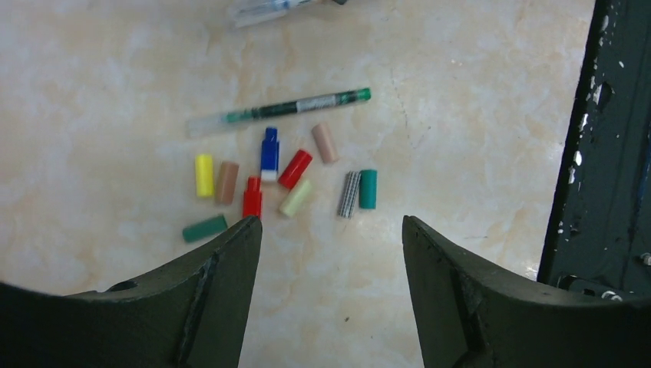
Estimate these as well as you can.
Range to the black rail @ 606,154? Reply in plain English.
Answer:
The camera depth at the black rail @ 606,154 is 280 millimeters.
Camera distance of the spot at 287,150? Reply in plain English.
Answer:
Seen from the camera, the spot at 287,150 lies at a depth of 257 millimeters.
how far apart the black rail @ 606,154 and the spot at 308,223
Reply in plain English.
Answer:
A straight line from the black rail @ 606,154 to the spot at 308,223 would be 260 millimeters long.
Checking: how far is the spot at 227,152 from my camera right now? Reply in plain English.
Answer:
The distance between the camera and the spot at 227,152 comes out to 252 millimeters.
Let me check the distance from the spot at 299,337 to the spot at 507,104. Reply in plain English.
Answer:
The 3D distance between the spot at 299,337 and the spot at 507,104 comes to 253 millimeters.
